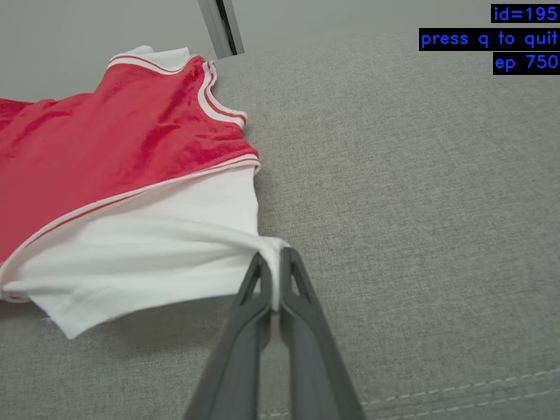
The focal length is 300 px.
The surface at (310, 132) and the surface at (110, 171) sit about 139mm from each other.
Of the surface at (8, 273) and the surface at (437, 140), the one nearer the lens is the surface at (8, 273).
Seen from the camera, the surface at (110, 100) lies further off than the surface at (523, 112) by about 91mm.
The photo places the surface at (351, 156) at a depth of 194mm.
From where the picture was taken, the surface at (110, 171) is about 197mm away.
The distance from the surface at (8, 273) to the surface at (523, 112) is 307mm.
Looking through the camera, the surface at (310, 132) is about 218mm away.
